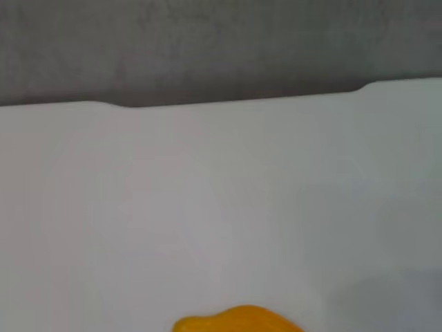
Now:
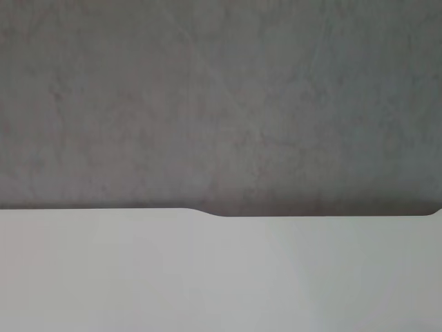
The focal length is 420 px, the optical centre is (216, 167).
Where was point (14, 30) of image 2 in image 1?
out of view
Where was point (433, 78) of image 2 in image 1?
out of view
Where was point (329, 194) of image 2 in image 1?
[256, 72]
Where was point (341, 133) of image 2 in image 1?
out of view
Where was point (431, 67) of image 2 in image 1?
out of view
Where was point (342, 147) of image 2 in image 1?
[266, 15]
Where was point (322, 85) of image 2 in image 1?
out of view
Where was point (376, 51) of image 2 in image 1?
out of view
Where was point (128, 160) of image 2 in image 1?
[16, 44]
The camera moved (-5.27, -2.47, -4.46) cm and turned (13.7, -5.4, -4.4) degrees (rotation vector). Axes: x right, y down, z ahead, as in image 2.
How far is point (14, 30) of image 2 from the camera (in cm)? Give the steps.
Match in image 1: out of view, so can't triangulate
Estimated depth ≈ 47.8 cm
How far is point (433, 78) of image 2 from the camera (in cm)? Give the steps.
Match in image 1: out of view, so can't triangulate
Estimated depth ≈ 55.5 cm
